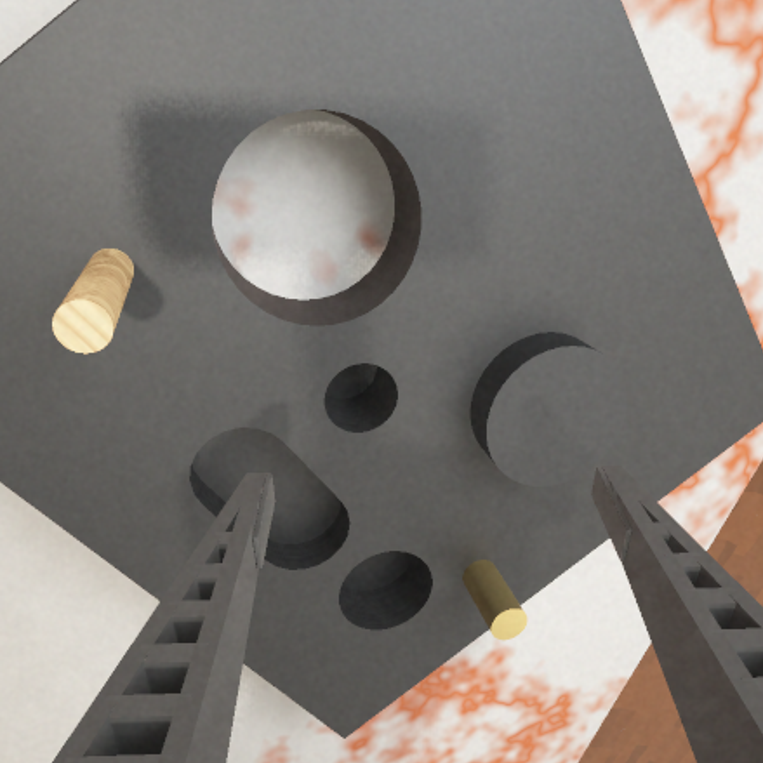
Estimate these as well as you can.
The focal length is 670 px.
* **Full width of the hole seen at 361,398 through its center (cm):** 2.2 cm
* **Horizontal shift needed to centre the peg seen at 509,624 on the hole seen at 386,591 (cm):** 3.3 cm
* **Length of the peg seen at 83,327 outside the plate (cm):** 4.7 cm
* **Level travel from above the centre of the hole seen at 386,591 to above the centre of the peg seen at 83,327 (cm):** 13.2 cm
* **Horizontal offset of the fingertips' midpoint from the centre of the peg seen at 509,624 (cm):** 9.2 cm
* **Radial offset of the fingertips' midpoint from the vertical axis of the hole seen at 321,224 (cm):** 3.9 cm
